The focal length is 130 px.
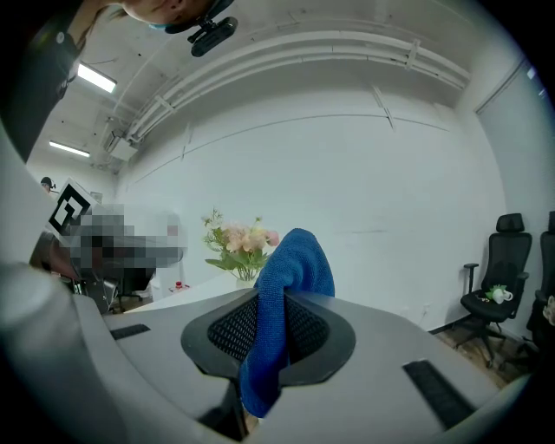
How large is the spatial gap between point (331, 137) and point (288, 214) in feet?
2.585

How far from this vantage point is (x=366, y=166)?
0.886 m

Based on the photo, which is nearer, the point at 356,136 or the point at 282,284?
the point at 282,284

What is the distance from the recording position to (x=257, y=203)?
1143mm

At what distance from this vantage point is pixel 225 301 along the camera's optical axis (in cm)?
7.7

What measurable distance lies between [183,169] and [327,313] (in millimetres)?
2099

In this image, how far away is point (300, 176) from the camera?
1044mm

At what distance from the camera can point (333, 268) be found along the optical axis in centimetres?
91.8

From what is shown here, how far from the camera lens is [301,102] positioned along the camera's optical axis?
108.1cm

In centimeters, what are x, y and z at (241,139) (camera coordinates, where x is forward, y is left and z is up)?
(125.3, 37.4, 89.9)

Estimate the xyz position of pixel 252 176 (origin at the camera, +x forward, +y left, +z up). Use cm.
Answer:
(117.5, 21.8, 42.8)

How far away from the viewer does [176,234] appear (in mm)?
1430

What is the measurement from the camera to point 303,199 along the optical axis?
1026 mm

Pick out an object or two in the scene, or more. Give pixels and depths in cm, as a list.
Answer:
- plant (238, 244): 25.1 cm

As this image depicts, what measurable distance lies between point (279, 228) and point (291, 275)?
0.970 metres

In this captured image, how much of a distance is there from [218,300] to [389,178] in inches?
49.98

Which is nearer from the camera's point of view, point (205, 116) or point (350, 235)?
point (350, 235)

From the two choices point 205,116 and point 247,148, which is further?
point 205,116
